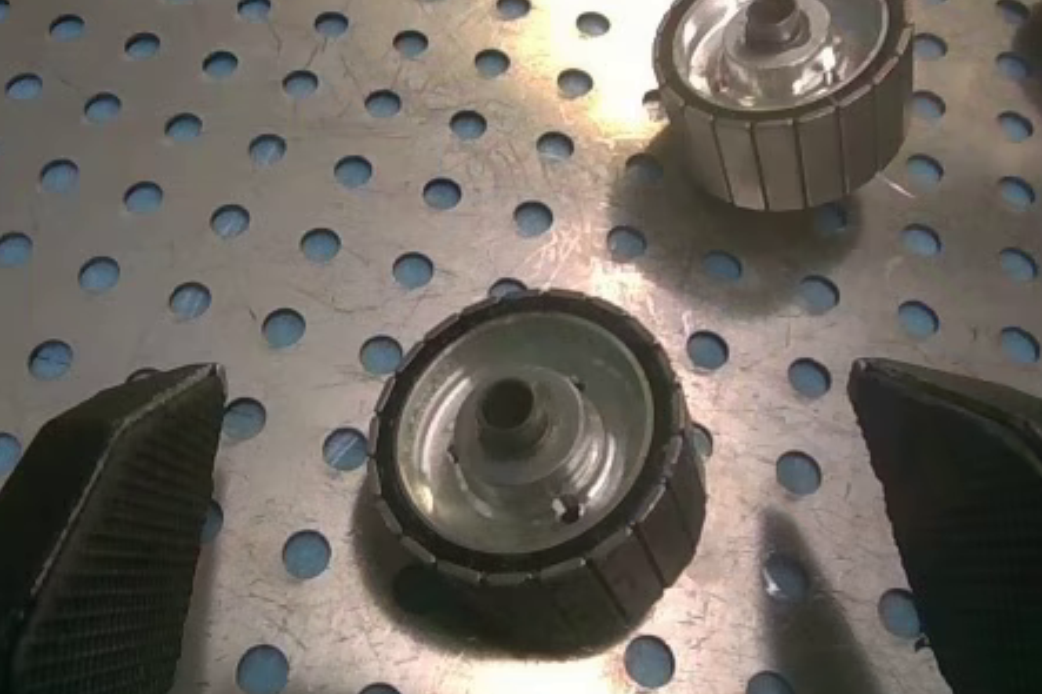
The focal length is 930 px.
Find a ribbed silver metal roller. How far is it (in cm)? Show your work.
Pixel: (784, 52)
Edges: (657, 76), (911, 76)
Size in pixels = 911 − 657 = 254 px
Physical size ≈ 3.4 cm
Distance = focal length × physical size / size in pixels = 930 × 3.4 / 254 = 12.4 cm
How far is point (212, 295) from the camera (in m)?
0.137
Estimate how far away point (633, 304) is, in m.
0.138
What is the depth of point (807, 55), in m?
0.129
